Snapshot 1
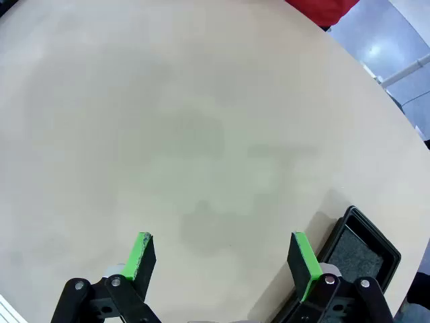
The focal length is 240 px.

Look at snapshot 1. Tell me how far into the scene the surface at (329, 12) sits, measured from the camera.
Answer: Close to 36.1 cm.
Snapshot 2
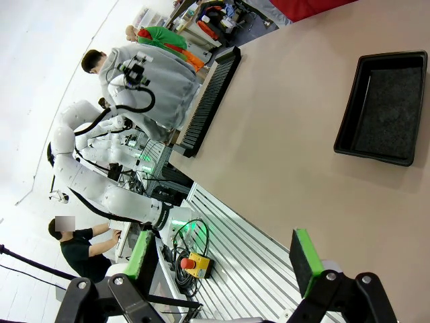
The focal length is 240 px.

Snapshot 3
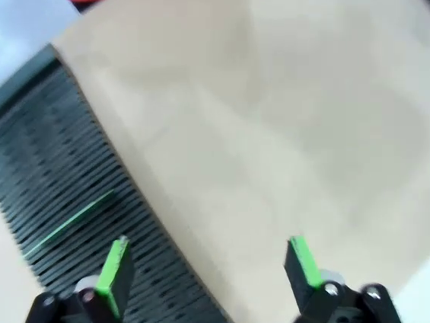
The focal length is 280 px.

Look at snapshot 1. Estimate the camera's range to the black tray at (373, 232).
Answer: The depth is 25.2 cm.
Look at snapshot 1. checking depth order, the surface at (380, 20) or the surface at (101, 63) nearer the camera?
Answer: It's the surface at (101, 63).
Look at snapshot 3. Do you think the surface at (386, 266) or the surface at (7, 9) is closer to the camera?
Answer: The surface at (386, 266) is closest.
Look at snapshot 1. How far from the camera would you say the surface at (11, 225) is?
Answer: The camera is 20.6 cm from the surface at (11, 225).
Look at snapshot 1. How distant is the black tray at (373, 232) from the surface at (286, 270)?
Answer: ~12.3 cm
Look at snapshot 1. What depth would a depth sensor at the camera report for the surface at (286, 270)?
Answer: Around 25.2 cm.
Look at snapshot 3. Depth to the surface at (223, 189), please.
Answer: 31.1 cm or so.
